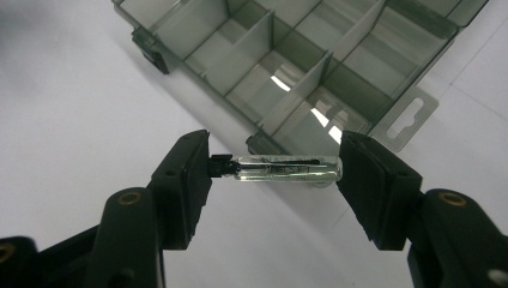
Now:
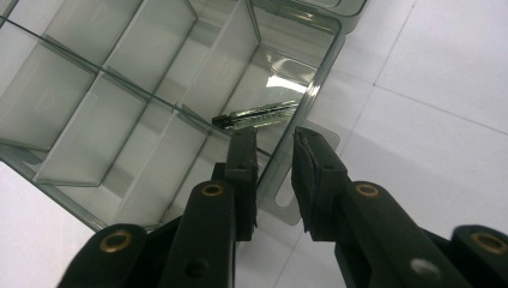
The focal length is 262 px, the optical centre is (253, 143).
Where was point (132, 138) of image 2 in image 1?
[252, 74]
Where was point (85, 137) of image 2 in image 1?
[236, 58]
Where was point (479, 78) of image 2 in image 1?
out of view
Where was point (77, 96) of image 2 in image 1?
[211, 30]
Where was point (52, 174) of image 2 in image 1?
[210, 76]
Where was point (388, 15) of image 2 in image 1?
[471, 38]
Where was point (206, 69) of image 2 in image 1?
[351, 33]
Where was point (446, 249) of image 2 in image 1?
on the gripper
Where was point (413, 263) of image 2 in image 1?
on the gripper
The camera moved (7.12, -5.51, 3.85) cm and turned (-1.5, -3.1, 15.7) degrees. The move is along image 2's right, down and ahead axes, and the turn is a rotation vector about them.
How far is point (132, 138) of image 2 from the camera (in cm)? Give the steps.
Match in image 1: (252, 74)
Lens distortion: small
Without the rotation = (252, 74) rotated by (1.5, 3.1, -15.7) degrees = (246, 68)
Shift in x = 246 - 132 = 114 px
Pixels from centre = 246 - 253 = -7 px
Depth = (focal length · move right - pixels from centre · move ahead) / shift = (262 · 7.12 - (-7) · 3.85) / 114 = (1865.44 - (-26.95)) / 114 = 1892.39 / 114 = 16.6 cm
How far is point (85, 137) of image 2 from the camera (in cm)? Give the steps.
Match in image 1: (236, 58)
Lens distortion: small
Without the rotation = (236, 58) rotated by (1.5, 3.1, -15.7) degrees = (227, 57)
Shift in x = 227 - 85 = 142 px
Pixels from centre = 227 - 253 = -26 px
Depth = (focal length · move right - pixels from centre · move ahead) / shift = (262 · 7.12 - (-26) · 3.85) / 142 = (1865.44 - (-100.1)) / 142 = 1965.54 / 142 = 13.8 cm
